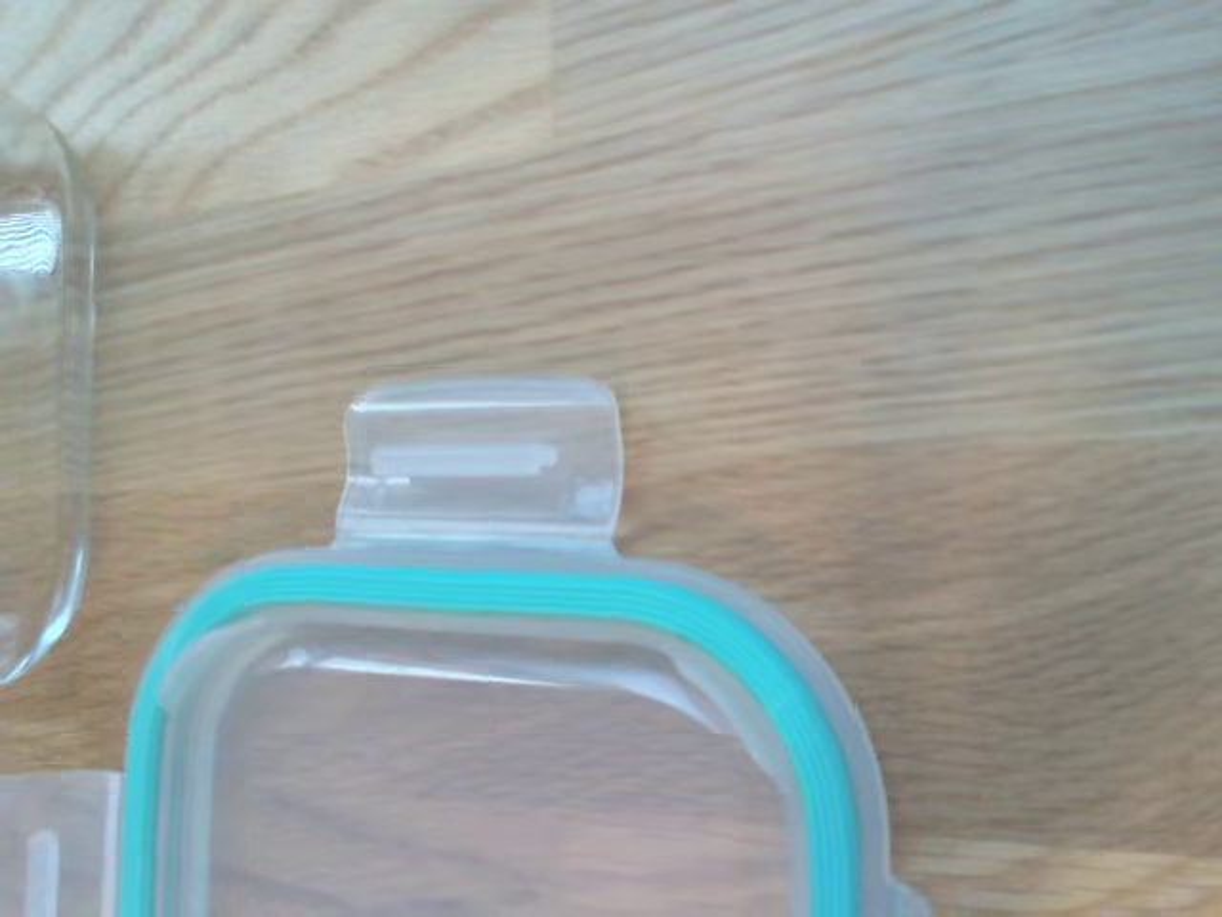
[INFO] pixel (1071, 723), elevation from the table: 0.000 meters
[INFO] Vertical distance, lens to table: 0.156 meters
